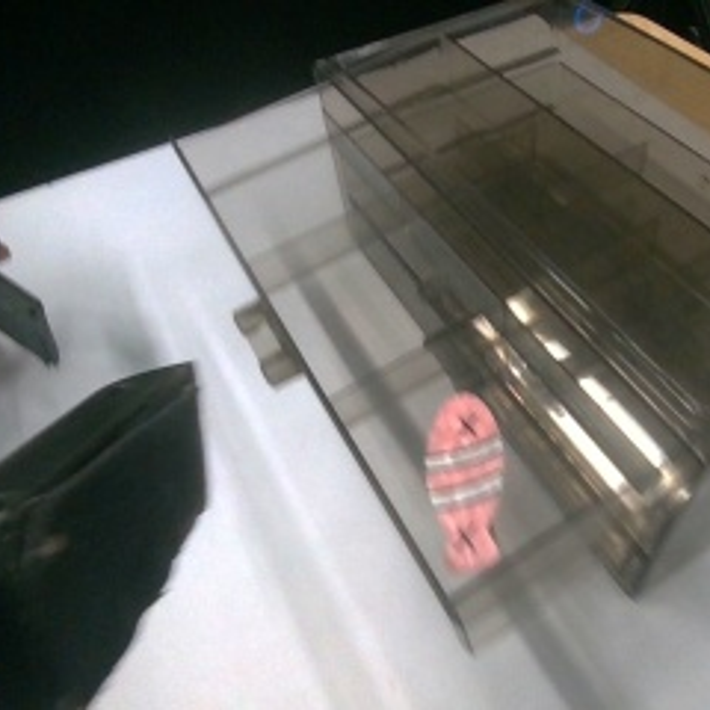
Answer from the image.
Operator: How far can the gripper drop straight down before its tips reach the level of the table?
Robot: ~15.1cm.
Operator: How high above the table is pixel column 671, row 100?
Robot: ~7.9cm.
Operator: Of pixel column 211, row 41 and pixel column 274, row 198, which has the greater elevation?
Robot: Pixel column 274, row 198.
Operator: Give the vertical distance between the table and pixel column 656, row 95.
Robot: ~7.7cm.
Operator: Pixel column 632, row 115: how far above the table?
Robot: ~6.4cm.
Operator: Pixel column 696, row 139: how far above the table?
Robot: ~7.1cm.
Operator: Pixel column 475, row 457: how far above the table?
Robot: ~7.3cm.
